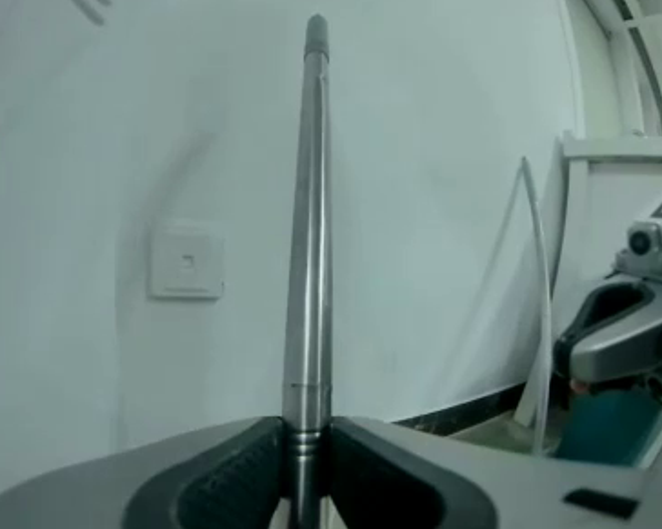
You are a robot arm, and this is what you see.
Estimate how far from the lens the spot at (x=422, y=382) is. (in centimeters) About 52.4 centimeters from the camera.
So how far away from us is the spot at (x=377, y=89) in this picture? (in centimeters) Maybe 37.9 centimeters.
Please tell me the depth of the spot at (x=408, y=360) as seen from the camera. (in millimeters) Around 492 millimeters.
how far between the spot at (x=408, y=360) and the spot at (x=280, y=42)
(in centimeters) That's roughly 55.3 centimeters.
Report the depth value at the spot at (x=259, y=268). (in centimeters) Close to 34.7 centimeters.
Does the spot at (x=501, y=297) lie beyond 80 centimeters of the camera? no
